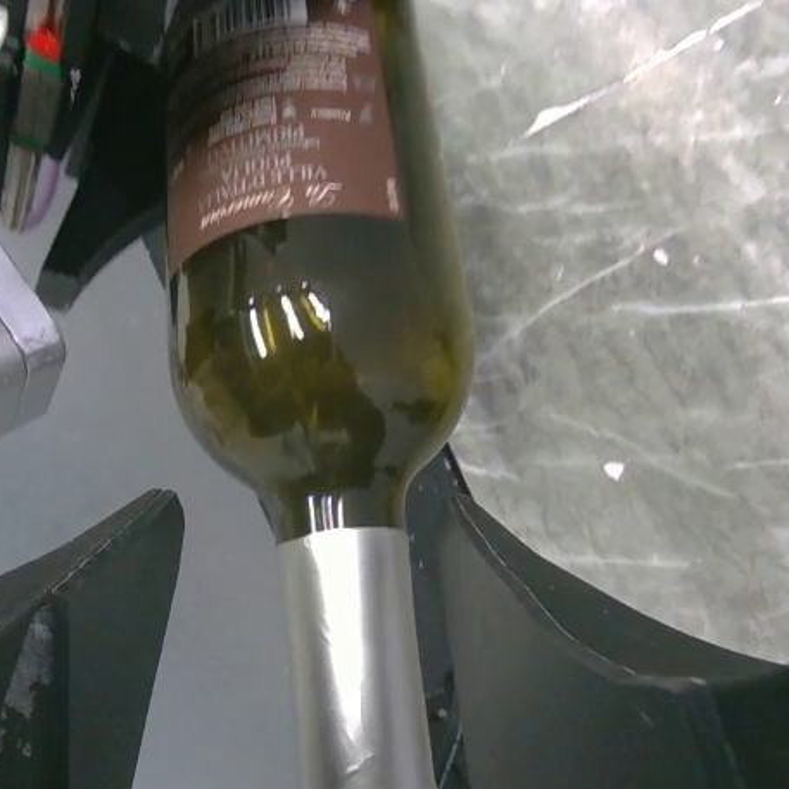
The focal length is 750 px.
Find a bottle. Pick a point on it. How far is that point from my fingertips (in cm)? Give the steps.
Where the fingertips would meet: at (303, 505), depth ≈ 14.9 cm
Bottle: at (316, 292), depth ≈ 15.4 cm
Ahead = object depth - fingertip depth = 15.4 - 14.9 = 0.5 cm
Right of the fingertips ≈ 0.2 cm
Down from the fingertips ≈ -4.3 cm
Straight-line distance = sqrt(ahead^2 + right^2 + down^2) = sqrt(0.5^2 + 0.2^2 + (-4.3)^2) = 4.3 cm
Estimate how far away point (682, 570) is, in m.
0.371
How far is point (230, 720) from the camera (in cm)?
47.5
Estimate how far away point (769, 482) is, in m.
0.353
